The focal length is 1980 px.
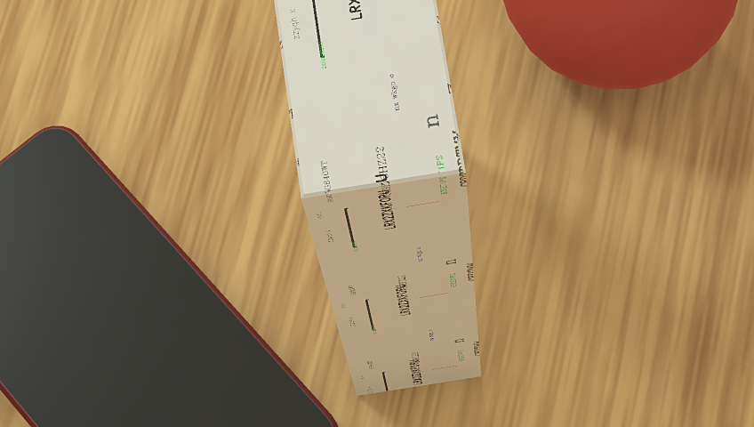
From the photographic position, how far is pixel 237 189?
685mm

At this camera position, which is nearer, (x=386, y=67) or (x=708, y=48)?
(x=386, y=67)

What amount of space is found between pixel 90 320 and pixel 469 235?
17.9 centimetres

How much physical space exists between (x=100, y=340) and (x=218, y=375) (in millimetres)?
42

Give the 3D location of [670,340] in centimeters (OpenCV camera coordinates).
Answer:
(9.7, 4.2, 65.3)

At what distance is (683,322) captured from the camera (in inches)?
25.80

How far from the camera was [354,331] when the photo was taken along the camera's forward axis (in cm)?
59.3

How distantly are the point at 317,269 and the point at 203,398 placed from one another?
6.0 cm

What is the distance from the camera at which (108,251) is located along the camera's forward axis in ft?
2.200

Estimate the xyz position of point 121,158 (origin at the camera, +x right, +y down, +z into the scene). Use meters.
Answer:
(-0.089, -0.019, 0.692)

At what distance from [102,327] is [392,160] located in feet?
0.650

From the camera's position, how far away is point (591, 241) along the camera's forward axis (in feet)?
2.192

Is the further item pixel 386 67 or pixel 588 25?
pixel 588 25

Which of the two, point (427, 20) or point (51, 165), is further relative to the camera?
point (51, 165)

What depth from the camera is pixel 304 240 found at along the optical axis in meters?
0.676

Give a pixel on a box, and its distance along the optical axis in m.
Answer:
[383, 186], 0.494 m

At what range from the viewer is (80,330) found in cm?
66.1

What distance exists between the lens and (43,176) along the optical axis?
68.3 centimetres
